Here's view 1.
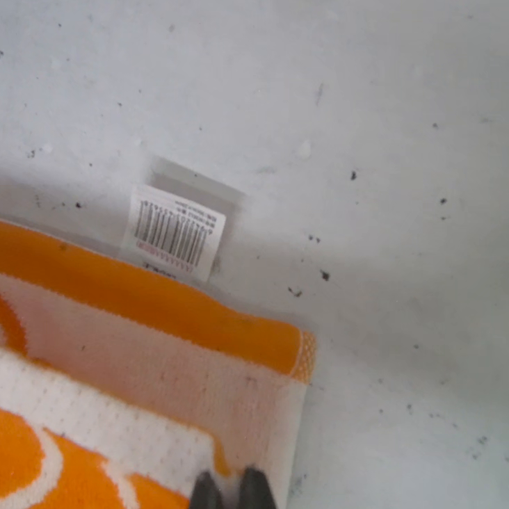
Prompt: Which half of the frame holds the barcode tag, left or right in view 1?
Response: left

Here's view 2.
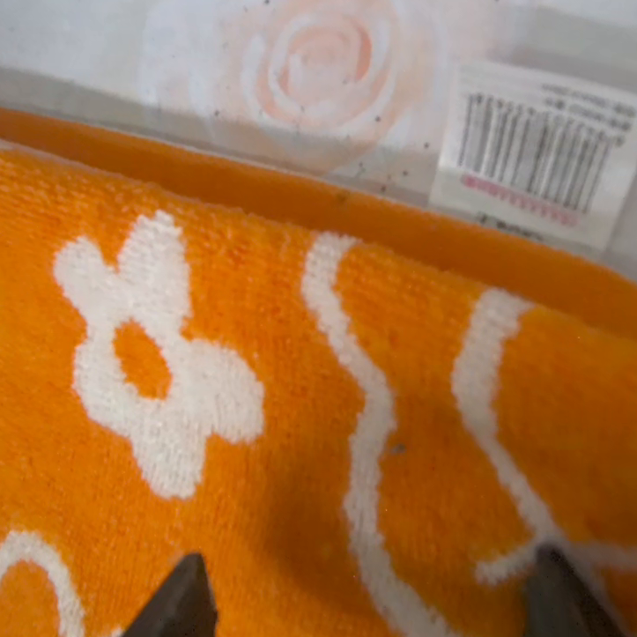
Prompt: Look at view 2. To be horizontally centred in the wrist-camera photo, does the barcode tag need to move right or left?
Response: left

